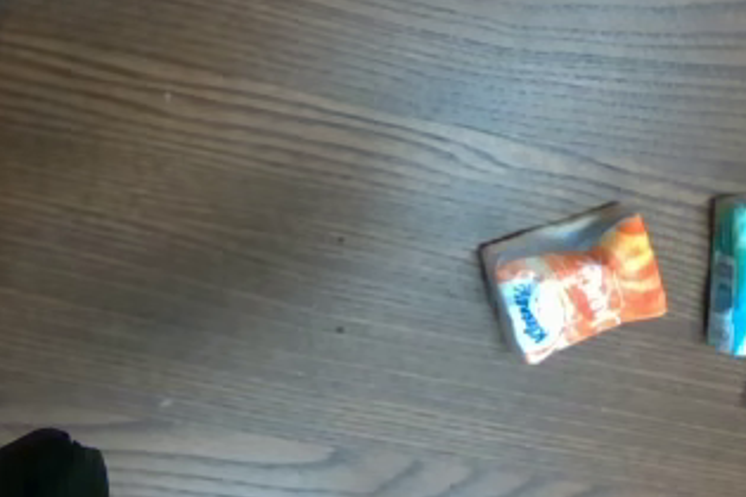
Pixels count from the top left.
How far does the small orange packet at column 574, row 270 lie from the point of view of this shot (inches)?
13.4 inches
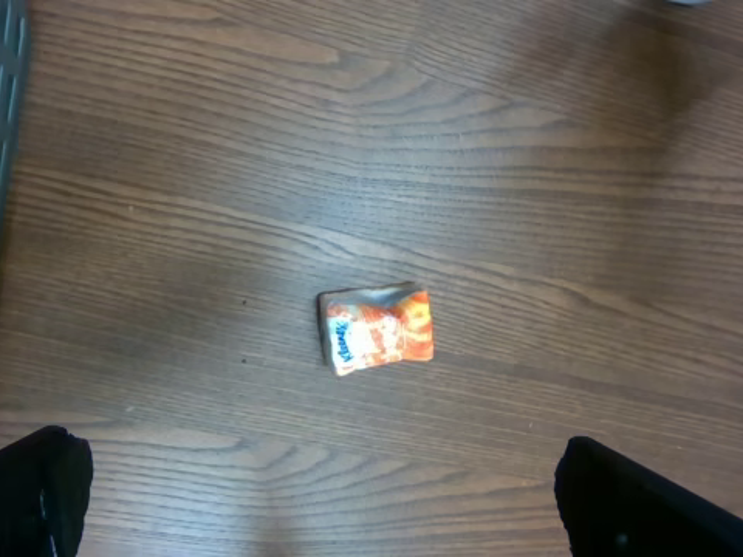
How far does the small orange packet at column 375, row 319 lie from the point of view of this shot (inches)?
13.4 inches
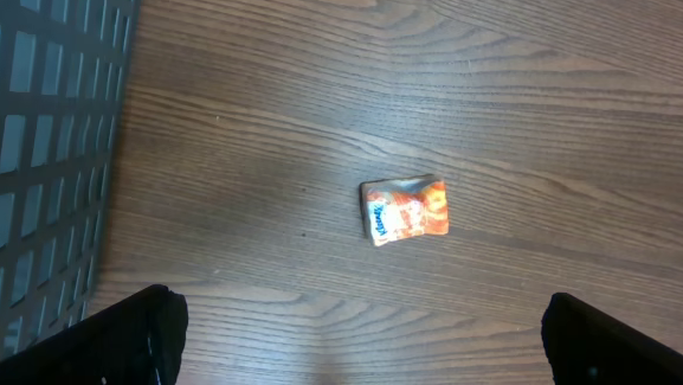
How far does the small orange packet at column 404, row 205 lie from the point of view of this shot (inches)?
13.4 inches
